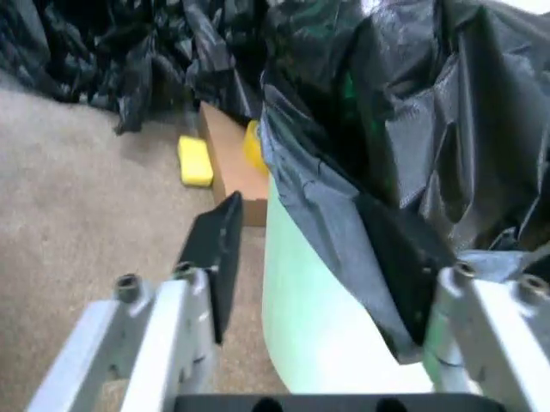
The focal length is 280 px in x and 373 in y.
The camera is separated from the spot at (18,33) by 54 cm.
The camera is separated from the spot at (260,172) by 67 cm.
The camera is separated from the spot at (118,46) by 64 cm.
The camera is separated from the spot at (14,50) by 53 cm.
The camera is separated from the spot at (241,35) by 72 cm.
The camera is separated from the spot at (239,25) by 72 cm.
